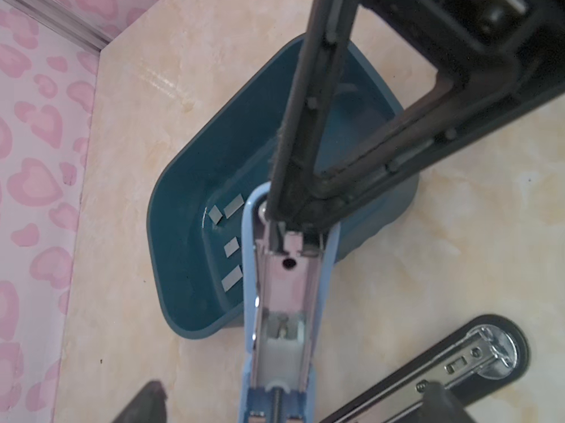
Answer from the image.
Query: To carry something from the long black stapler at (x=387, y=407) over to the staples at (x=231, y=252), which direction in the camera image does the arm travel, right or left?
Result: Left.
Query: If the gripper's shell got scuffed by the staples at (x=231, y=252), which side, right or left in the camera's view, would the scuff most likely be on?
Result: Left.
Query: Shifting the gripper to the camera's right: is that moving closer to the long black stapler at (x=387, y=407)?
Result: Yes.
